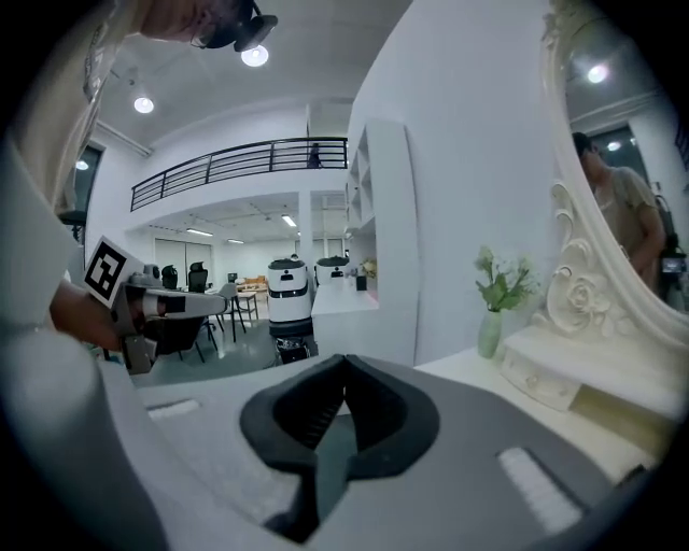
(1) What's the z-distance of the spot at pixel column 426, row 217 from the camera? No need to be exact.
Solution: I'd estimate 31 in.
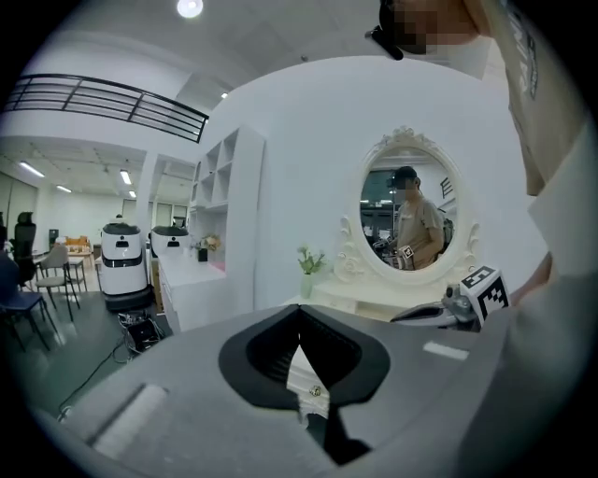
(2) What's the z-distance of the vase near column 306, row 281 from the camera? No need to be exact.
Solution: I'd estimate 27 in.
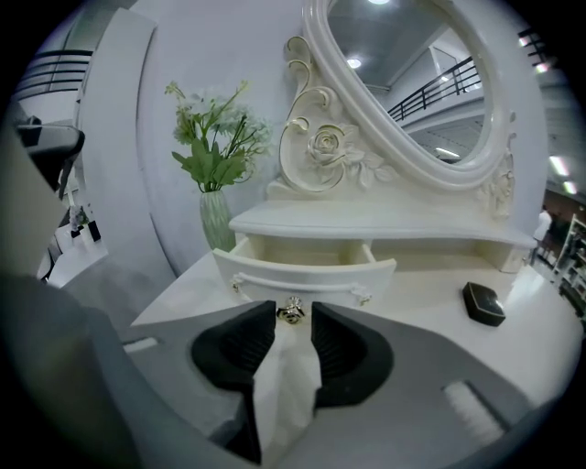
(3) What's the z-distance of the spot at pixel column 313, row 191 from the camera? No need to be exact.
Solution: I'd estimate 10 in.
